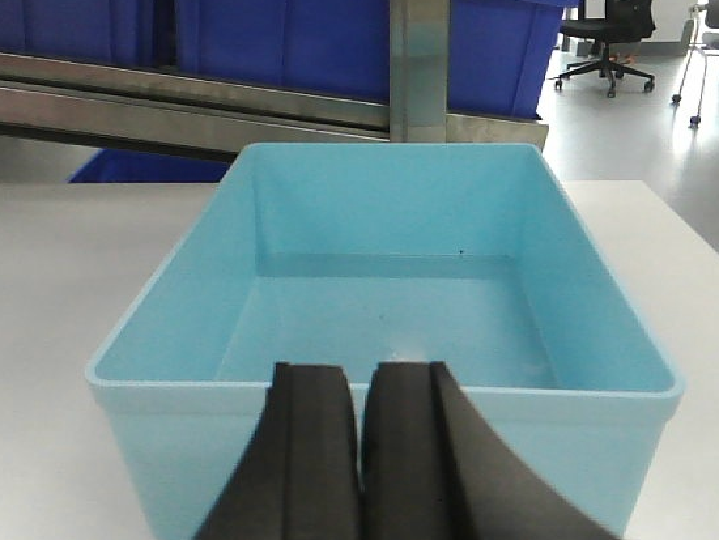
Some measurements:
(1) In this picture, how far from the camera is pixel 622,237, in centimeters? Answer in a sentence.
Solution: The camera is separated from pixel 622,237 by 60.7 centimeters.
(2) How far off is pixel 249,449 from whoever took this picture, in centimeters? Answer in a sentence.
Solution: The camera is separated from pixel 249,449 by 9.1 centimeters.
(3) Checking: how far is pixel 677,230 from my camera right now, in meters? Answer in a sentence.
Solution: The camera is separated from pixel 677,230 by 0.613 meters.
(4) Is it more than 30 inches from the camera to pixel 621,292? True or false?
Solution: False.
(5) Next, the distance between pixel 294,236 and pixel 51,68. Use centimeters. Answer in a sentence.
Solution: The 3D distance between pixel 294,236 and pixel 51,68 comes to 37.8 centimeters.
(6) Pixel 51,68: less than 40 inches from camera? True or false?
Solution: True.
